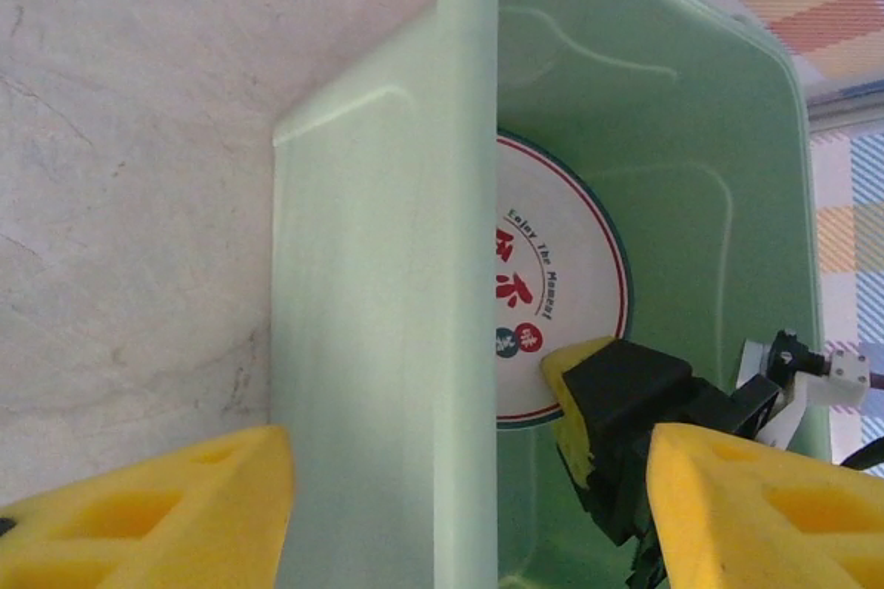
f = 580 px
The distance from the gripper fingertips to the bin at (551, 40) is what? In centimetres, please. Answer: 21.7 centimetres
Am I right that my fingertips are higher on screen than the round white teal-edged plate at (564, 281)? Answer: no
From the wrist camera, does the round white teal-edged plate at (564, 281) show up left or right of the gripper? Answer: right
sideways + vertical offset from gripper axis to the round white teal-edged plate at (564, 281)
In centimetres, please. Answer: right by 5.1 centimetres / down by 8.1 centimetres
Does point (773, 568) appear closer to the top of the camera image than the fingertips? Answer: no
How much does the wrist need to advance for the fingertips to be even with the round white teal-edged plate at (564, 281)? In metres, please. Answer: 0.191 metres
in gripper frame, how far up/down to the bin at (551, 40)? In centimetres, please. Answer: up by 3.6 centimetres
